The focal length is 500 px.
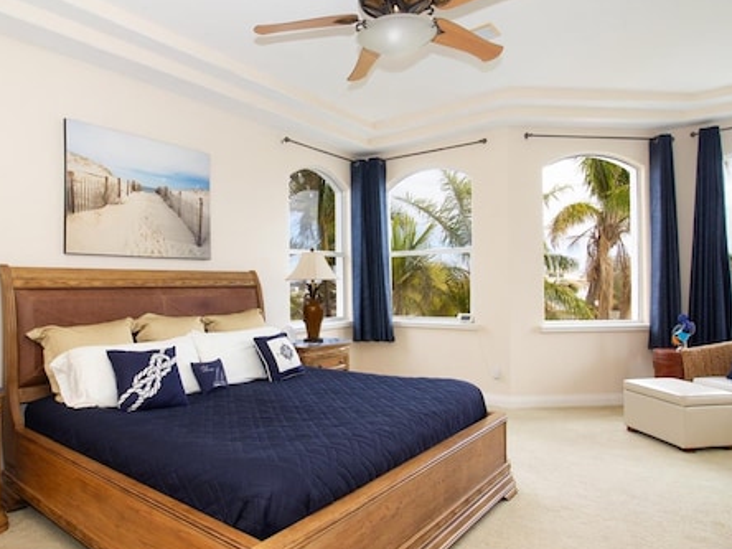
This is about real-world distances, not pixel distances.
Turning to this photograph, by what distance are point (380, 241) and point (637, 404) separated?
2.84 meters

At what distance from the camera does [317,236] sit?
566cm

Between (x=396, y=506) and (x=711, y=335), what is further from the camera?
(x=711, y=335)

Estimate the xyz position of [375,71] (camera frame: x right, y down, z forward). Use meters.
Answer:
(0.05, -1.64, 4.18)

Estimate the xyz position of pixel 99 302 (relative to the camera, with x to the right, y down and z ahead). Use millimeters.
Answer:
(-1767, 184, 3152)

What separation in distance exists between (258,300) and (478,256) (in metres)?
2.40

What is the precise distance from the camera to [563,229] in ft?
18.6

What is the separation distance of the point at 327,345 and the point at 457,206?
7.53ft

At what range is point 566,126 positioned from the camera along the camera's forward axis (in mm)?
5271

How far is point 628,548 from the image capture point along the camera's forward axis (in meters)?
2.46

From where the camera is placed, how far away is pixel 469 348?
5.44m

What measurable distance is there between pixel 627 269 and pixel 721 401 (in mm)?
2006

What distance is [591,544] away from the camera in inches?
97.4

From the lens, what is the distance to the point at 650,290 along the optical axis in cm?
539

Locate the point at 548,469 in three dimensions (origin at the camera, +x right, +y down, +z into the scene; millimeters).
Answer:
(1202, 1306, 3486)

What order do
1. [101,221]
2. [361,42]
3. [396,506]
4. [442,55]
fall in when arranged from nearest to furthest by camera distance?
[396,506], [361,42], [101,221], [442,55]

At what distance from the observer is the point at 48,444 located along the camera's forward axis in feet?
7.55

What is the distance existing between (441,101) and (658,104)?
1.97 m

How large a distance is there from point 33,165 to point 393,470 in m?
2.79

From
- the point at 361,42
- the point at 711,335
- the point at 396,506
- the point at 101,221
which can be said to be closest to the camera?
the point at 396,506

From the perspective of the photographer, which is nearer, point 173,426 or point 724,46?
point 173,426

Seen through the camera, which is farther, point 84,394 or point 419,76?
point 419,76

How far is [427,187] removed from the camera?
19.4 feet
